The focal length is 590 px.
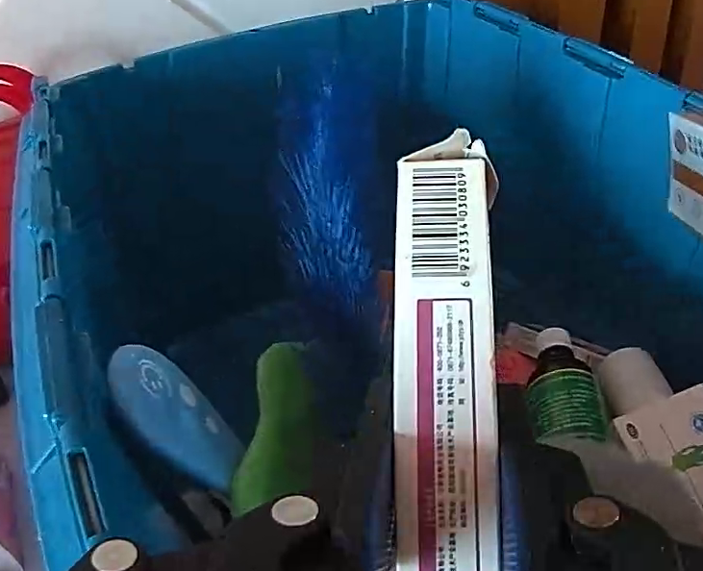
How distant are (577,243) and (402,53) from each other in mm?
254

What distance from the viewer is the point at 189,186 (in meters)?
0.51

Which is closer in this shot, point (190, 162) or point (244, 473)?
point (244, 473)

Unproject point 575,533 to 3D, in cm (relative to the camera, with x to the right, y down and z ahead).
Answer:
(3.0, 3.5, 7.3)

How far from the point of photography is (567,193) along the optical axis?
0.45 meters

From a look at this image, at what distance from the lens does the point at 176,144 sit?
19.07 inches

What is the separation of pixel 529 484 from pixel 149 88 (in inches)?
17.89

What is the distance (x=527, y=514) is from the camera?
0.08 meters

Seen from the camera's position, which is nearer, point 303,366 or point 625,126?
point 303,366

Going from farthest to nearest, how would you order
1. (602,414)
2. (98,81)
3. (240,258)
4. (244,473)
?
(240,258) > (98,81) > (602,414) > (244,473)

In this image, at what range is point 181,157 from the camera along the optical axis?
0.49 meters

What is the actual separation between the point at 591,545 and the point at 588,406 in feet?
0.89

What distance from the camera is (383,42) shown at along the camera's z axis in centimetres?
53.0

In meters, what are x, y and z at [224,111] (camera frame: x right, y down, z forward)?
(-0.113, -0.147, 0.490)

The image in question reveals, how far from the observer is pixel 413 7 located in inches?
20.52

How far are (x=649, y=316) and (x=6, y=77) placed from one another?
58.7 cm

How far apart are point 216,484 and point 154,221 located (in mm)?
355

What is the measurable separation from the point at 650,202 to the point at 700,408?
167 millimetres

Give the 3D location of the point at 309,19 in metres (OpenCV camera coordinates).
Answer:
(-0.043, -0.232, 0.486)

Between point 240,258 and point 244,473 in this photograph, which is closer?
point 244,473

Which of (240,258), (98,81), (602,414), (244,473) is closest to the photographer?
(244,473)

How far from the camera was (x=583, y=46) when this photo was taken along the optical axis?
385 mm

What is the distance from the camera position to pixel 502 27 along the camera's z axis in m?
0.45
